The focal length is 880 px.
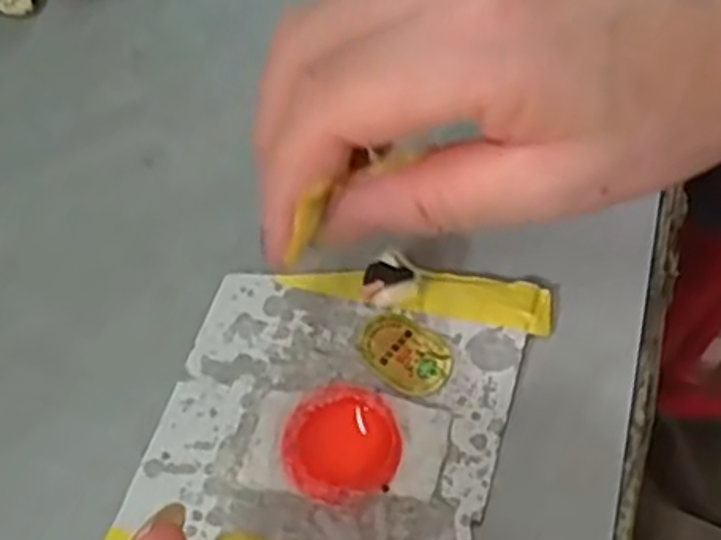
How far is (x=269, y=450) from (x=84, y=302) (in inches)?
2.91

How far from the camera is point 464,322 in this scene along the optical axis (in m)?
0.248

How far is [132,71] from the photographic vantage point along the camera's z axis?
303mm

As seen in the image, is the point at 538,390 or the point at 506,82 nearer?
the point at 506,82

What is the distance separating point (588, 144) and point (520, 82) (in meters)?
0.024

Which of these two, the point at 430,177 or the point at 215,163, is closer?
the point at 430,177

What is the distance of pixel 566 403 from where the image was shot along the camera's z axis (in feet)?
0.788

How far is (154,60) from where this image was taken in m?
0.303

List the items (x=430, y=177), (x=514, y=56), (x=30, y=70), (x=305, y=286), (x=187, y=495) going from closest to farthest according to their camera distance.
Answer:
1. (x=514, y=56)
2. (x=430, y=177)
3. (x=187, y=495)
4. (x=305, y=286)
5. (x=30, y=70)

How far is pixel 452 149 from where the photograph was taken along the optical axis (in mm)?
210

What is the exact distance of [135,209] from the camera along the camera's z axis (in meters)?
0.276

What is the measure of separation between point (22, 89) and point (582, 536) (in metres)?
0.227

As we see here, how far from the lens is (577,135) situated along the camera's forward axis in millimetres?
193

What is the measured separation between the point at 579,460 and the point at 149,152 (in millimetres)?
163

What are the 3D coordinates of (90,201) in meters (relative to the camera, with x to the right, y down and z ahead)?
(-0.084, -0.022, 0.279)

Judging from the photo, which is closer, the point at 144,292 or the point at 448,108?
the point at 448,108

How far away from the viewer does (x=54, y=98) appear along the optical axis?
11.76 inches

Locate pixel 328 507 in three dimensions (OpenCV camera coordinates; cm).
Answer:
(-0.8, 6.0, 22.2)

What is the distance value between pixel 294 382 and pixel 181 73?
4.74 inches

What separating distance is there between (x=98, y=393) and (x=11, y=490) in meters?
0.033

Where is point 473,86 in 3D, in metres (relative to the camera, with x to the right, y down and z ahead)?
(0.024, -0.039, 0.185)

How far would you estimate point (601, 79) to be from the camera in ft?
0.607

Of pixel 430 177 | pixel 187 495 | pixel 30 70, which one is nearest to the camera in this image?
pixel 430 177
